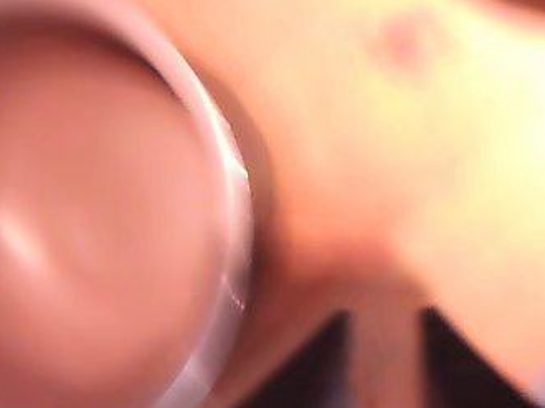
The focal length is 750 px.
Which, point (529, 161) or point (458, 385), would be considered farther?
point (529, 161)

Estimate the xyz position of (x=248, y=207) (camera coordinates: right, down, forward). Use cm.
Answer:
(-1.0, 0.1, 31.8)

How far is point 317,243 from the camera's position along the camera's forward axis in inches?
12.27

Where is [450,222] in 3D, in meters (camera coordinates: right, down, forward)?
(0.071, 0.007, 0.295)

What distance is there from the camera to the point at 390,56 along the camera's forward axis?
0.978ft

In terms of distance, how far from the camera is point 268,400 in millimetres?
100

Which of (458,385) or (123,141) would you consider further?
(123,141)

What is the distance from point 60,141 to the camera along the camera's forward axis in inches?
13.09

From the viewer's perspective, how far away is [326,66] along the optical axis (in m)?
0.305

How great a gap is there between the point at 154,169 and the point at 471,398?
0.796 feet

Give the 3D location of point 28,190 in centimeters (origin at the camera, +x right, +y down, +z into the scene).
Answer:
(-10.4, -0.6, 33.7)

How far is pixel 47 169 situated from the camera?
336mm

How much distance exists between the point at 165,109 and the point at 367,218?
0.096 metres

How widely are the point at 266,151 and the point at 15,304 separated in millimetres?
124

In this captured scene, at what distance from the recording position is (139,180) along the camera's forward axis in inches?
12.81

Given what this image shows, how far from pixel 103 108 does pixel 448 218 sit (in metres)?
0.152

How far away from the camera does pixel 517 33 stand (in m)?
0.284

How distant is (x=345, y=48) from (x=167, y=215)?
0.103 m

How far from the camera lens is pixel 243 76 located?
315 mm

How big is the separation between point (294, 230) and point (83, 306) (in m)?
0.097

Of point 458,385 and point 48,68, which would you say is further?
point 48,68
